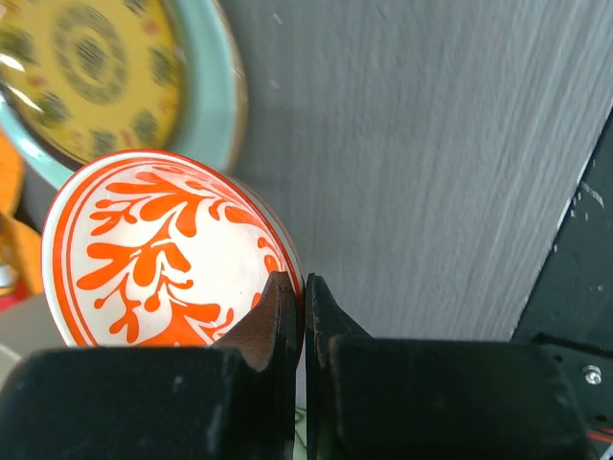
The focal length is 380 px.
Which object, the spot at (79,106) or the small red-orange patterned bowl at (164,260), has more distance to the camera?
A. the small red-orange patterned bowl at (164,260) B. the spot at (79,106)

B. the spot at (79,106)

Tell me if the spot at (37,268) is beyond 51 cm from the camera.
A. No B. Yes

A. No

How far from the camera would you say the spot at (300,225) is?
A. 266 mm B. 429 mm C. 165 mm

A. 266 mm

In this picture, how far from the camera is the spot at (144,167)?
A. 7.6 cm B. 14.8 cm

B. 14.8 cm

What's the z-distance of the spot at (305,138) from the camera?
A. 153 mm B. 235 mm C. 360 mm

B. 235 mm

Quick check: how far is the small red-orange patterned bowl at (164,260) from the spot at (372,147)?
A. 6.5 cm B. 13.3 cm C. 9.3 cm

B. 13.3 cm

